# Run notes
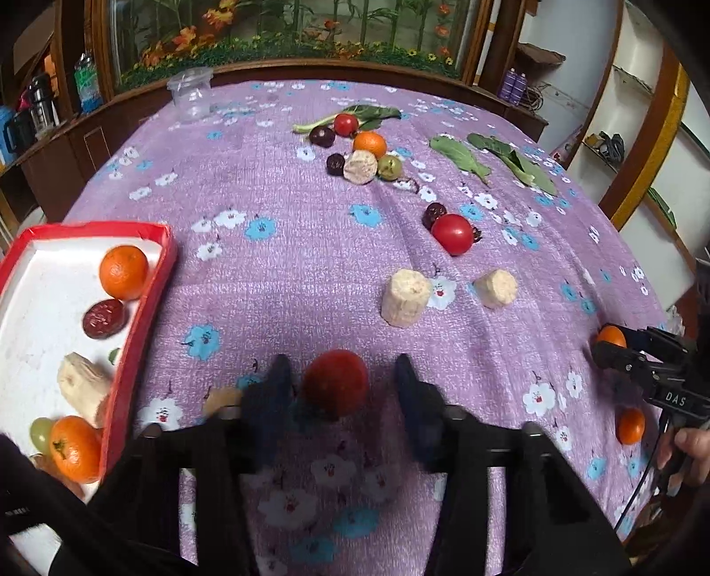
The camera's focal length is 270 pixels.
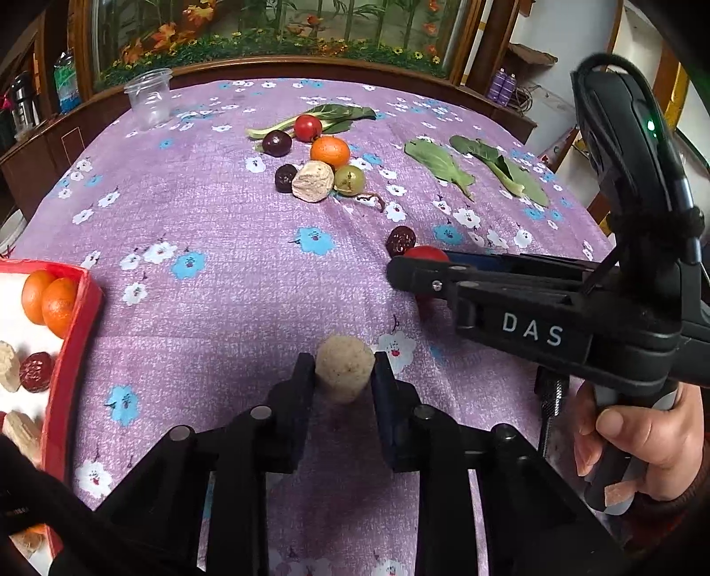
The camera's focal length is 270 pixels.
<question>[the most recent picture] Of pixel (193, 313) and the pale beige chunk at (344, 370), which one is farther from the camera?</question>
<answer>pixel (193, 313)</answer>
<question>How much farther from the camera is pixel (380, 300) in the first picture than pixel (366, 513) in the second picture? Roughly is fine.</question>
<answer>3 in</answer>
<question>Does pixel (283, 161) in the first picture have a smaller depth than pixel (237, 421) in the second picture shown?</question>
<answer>no</answer>
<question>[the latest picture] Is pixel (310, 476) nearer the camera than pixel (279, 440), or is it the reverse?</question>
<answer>pixel (279, 440)</answer>
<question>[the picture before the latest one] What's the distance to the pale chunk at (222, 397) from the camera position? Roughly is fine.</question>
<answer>4 in</answer>
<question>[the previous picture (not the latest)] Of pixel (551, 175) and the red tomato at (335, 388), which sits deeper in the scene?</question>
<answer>pixel (551, 175)</answer>
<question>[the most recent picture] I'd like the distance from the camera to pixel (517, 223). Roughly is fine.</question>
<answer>9 in</answer>
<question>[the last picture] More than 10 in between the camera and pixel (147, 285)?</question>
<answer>no</answer>
